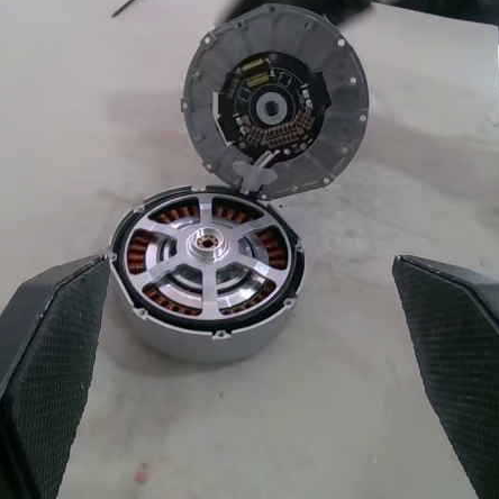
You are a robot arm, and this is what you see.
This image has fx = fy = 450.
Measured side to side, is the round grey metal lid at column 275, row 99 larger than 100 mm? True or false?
False.
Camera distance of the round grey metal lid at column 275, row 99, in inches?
8.3
